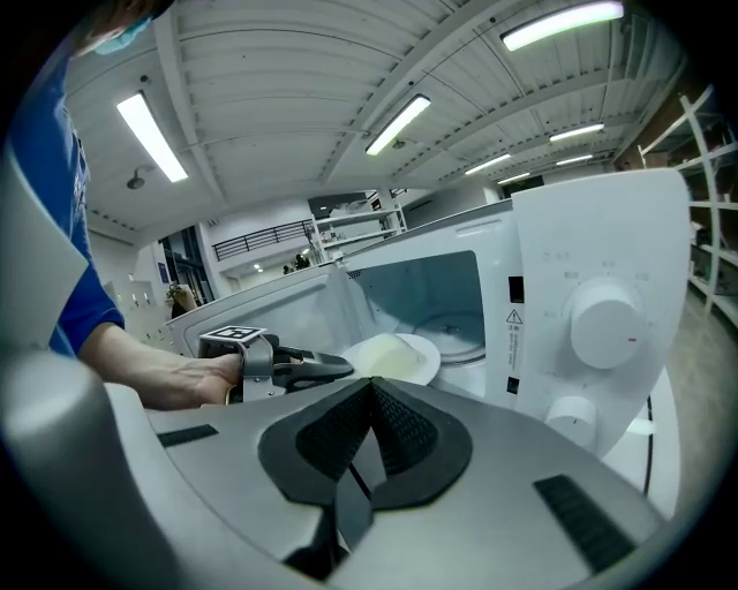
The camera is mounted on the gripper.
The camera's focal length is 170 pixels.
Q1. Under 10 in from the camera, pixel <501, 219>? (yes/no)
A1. yes

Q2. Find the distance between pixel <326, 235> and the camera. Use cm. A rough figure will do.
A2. 305 cm

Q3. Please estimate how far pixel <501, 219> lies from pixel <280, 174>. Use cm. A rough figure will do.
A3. 374 cm

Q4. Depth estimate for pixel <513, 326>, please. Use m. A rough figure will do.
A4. 0.12 m

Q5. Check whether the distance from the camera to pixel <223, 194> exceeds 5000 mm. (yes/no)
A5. no

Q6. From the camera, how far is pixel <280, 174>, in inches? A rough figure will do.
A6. 103 in

